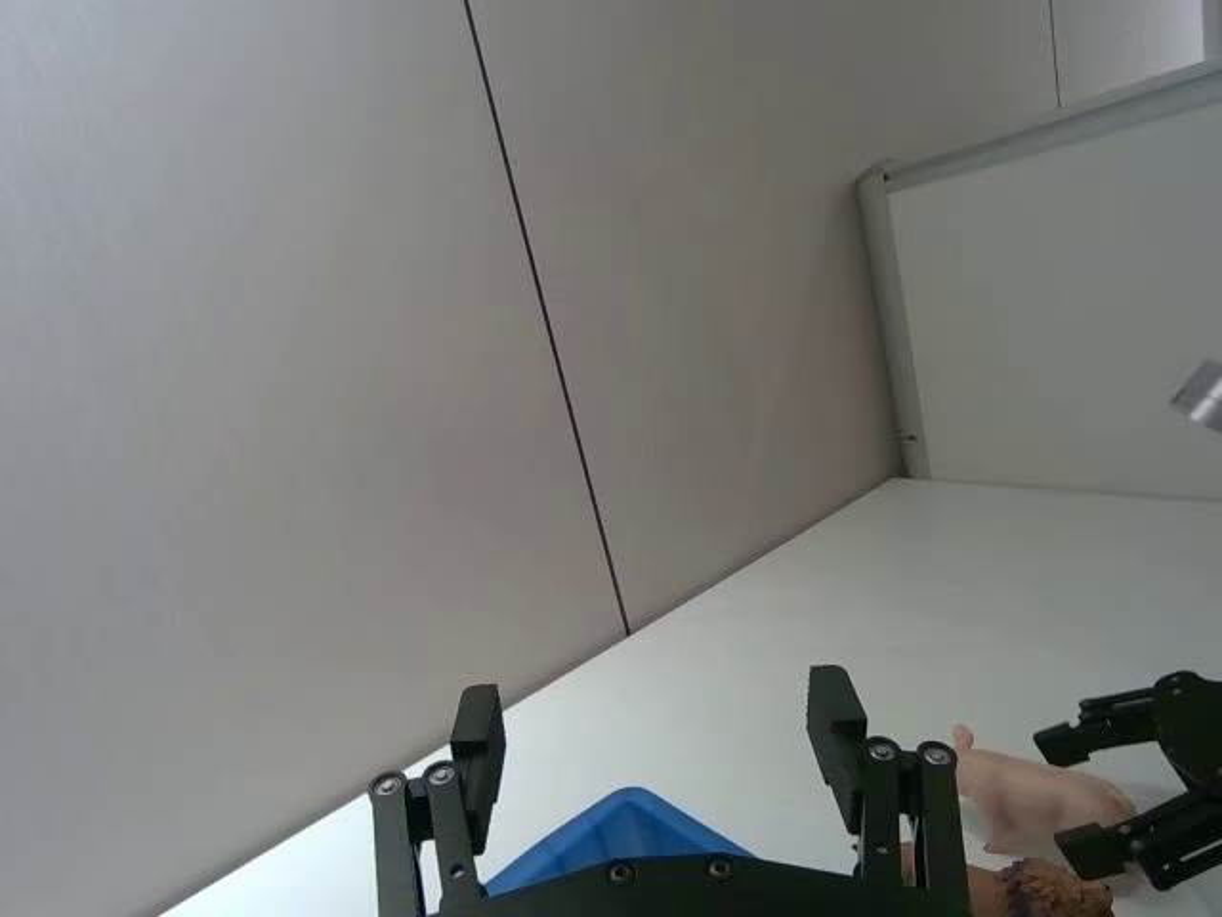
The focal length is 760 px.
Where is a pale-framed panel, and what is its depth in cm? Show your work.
Pixel: (1070, 325)
Edges: (1041, 127), (1041, 486)
Span in pixels = 486 - 127 = 359 px
Physical span ≈ 33.2 cm
Distance = focal length · physical span / span in pixels = 760 · 33.2 / 359 = 70.3 cm
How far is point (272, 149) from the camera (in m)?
0.473
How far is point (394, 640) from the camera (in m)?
0.542
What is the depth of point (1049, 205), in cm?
65.6
